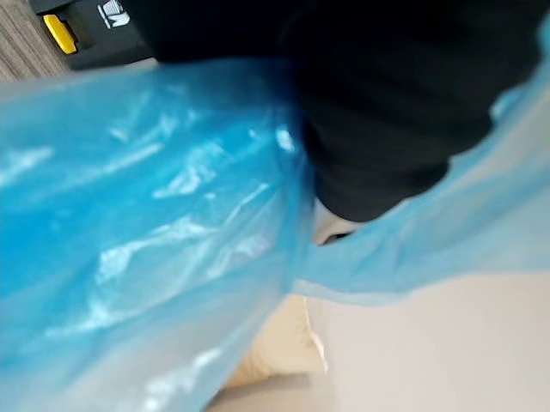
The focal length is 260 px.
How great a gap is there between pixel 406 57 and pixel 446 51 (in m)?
0.011

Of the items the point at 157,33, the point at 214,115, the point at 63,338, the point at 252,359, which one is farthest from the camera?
the point at 252,359

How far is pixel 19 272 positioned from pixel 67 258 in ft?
0.105

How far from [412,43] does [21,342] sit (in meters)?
0.306

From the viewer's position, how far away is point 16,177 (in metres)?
0.180

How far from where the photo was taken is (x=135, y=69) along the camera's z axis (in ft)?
0.430

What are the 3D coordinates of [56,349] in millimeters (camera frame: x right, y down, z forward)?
(-184, 111, 206)

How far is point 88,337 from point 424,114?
28.2cm

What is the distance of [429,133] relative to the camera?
94mm

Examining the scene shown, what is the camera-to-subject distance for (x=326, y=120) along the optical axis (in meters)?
0.099

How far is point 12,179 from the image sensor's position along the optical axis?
17.9 cm

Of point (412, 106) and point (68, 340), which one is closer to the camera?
point (412, 106)

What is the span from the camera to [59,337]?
0.207m

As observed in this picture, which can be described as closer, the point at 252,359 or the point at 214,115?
the point at 214,115

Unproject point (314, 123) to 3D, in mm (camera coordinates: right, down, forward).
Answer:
(12, -36, 104)

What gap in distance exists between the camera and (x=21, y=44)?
2.593 feet

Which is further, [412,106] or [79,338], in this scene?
[79,338]

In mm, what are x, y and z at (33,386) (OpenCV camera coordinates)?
(-198, 137, 198)

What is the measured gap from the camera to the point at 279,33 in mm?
83

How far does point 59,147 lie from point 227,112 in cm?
12.9

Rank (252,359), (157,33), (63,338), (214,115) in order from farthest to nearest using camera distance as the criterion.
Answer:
(252,359) > (63,338) > (214,115) > (157,33)

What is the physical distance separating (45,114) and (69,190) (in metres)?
0.056

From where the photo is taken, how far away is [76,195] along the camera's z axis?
18.8 centimetres
